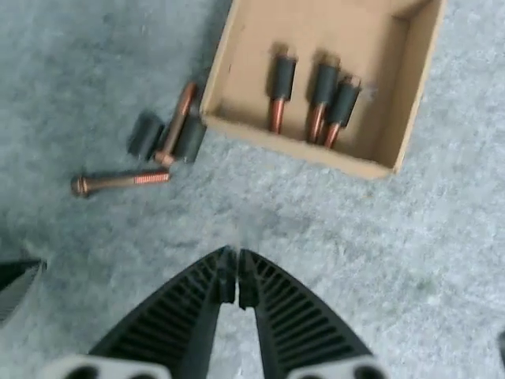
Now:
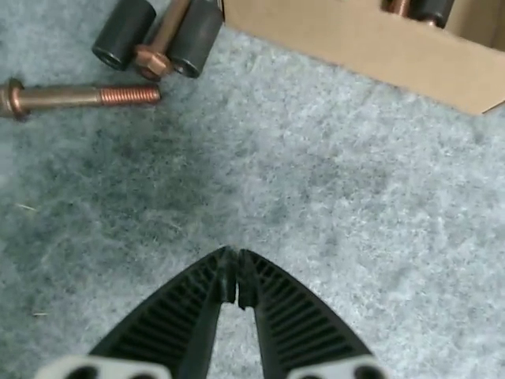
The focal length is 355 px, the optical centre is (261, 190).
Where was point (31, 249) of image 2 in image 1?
[101, 273]
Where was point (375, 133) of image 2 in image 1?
[304, 194]
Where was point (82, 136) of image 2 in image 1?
[124, 204]
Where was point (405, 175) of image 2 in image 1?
[322, 220]
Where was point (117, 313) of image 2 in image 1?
hidden
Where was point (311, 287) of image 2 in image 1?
hidden
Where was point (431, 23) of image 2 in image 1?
[336, 125]
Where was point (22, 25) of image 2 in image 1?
[81, 134]
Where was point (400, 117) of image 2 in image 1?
[320, 183]
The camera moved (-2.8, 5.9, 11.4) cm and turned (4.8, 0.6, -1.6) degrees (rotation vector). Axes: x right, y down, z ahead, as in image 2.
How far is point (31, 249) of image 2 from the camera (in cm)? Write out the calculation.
Same point in image 1: (101, 273)
Lens distortion: small
Without the rotation = (101, 273) rotated by (-4.8, -0.6, 1.6) degrees = (90, 301)
Shift in x = 90 - 31 = 59 px
Pixels from centre = 90 - 261 = -171 px
Depth = (focal length * move right - pixels from centre * move ahead) / shift = (355 * (-2.8) - (-171) * 11.4) / 59 = (-994 - (-1949.4)) / 59 = 955.4 / 59 = 16.2 cm
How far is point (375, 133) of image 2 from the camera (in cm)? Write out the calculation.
Same point in image 1: (304, 194)
Lens distortion: small
Without the rotation = (304, 194) rotated by (-4.8, -0.6, 1.6) degrees = (300, 225)
Shift in y = 225 - 133 = 92 px
Pixels from centre = 225 - 190 = 35 px
Depth = (focal length * move down - pixels from centre * move ahead) / shift = (355 * 5.9 - 35 * 11.4) / 92 = (2094.5 - 399) / 92 = 1695.5 / 92 = 18.4 cm
